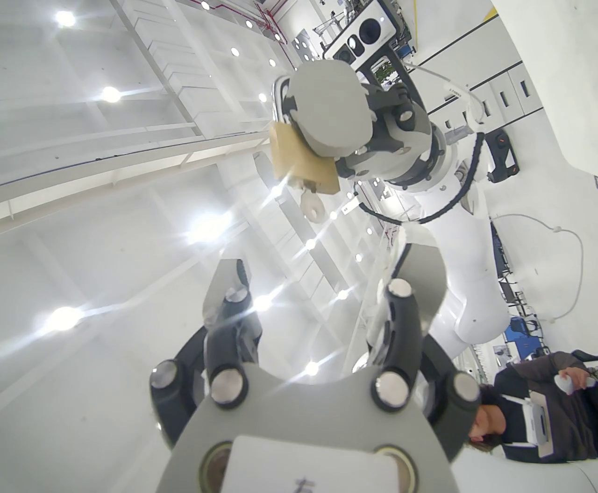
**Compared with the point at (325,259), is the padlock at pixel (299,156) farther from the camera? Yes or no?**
no

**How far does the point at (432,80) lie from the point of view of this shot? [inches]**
65.9 inches

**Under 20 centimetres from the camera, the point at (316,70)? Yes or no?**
yes

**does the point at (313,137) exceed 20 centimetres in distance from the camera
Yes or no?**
no

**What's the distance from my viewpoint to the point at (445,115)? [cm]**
173.6 centimetres

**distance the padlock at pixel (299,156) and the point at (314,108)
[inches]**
1.1 inches

